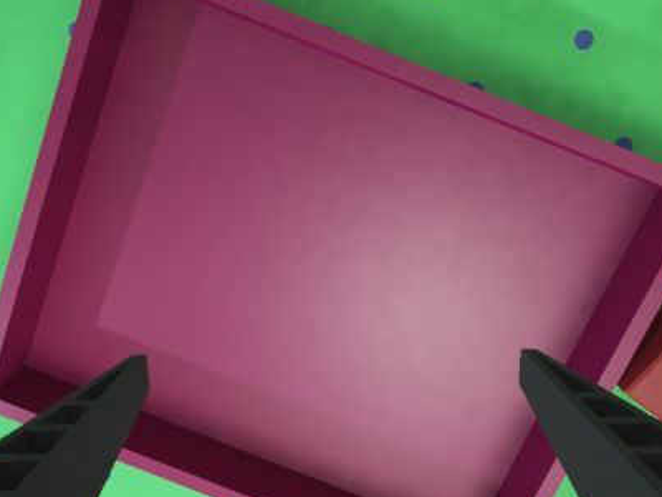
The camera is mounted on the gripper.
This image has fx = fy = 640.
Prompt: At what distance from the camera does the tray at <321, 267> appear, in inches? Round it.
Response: Roughly 11 in

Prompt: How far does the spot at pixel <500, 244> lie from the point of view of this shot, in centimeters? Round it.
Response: Roughly 26 cm

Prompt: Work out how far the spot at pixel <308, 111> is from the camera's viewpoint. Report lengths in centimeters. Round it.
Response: Roughly 25 cm

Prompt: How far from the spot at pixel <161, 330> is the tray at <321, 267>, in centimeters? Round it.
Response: Roughly 8 cm

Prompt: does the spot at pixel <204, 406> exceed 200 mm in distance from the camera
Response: Yep

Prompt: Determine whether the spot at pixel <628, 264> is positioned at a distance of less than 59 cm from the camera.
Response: Yep

